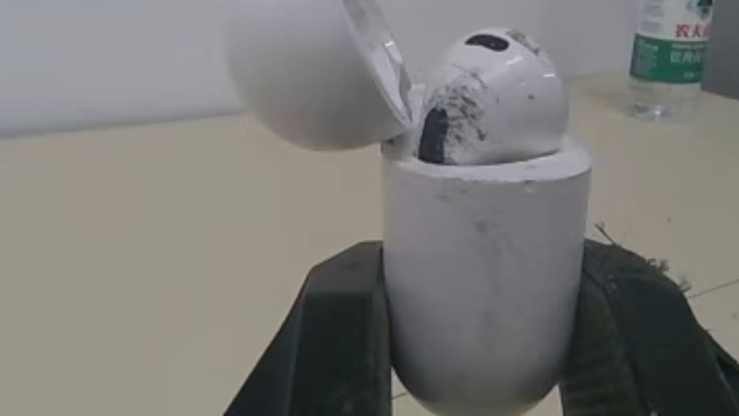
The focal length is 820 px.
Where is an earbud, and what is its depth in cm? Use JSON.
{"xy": [495, 96], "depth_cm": 7.6}
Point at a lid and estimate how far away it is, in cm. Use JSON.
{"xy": [315, 65], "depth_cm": 7.3}
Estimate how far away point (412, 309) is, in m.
0.081
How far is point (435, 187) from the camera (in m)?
0.075
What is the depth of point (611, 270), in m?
0.081
